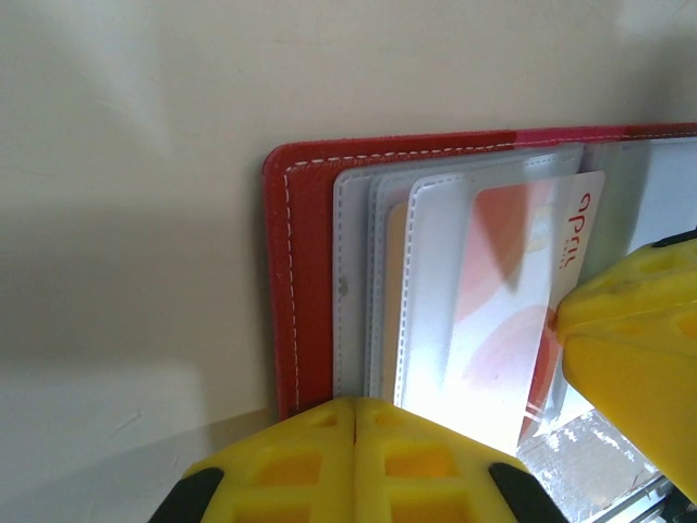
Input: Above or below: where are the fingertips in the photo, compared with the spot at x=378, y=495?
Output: above
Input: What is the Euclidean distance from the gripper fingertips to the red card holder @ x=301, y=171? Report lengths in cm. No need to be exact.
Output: about 6 centimetres
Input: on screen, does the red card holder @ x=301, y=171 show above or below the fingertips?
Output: above
